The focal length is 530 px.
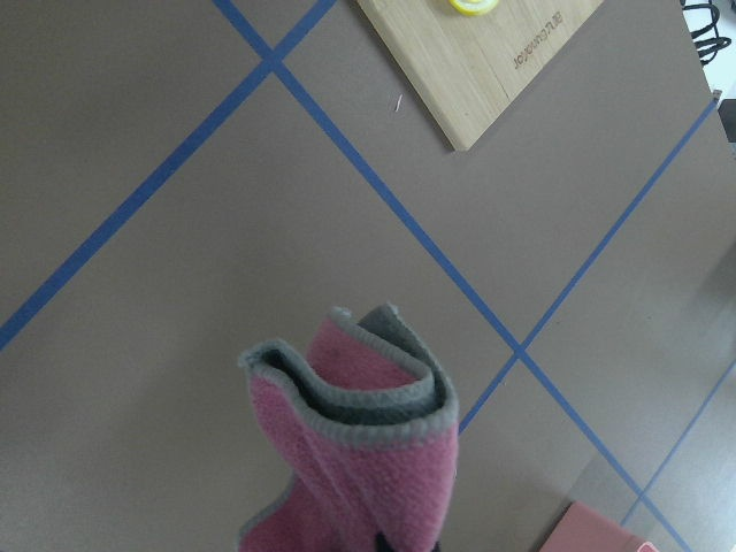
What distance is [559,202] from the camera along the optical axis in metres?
0.562

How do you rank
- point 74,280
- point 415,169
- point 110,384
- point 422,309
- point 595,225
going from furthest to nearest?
point 595,225 > point 422,309 > point 415,169 > point 110,384 > point 74,280

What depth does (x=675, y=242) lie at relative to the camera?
67.9 cm

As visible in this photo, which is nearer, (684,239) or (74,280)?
(74,280)

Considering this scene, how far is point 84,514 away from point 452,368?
0.343 meters

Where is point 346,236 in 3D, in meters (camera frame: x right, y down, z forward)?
(-0.018, -0.036, 0.451)

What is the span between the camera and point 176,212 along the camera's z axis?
380 mm

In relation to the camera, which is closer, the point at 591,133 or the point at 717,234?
the point at 591,133

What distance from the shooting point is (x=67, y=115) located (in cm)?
33.5

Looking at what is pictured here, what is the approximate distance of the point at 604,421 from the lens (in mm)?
696

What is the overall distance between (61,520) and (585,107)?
0.592 meters

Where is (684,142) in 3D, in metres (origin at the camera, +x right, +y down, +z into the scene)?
(0.380, -0.165, 0.641)

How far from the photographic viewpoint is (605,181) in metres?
0.588

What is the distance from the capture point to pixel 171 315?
1.299 feet

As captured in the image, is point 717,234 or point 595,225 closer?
point 595,225

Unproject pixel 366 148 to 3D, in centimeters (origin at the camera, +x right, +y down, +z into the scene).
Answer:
(-0.2, -10.7, 44.0)

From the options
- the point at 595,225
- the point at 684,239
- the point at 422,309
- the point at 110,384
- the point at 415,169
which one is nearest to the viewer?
the point at 110,384

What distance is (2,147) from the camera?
0.323 meters

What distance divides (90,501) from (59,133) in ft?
0.873

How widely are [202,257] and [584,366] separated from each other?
47.6 centimetres

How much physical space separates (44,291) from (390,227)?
26.6 centimetres

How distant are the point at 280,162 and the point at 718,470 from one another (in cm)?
91.5

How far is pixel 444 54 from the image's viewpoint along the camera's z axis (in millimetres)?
439
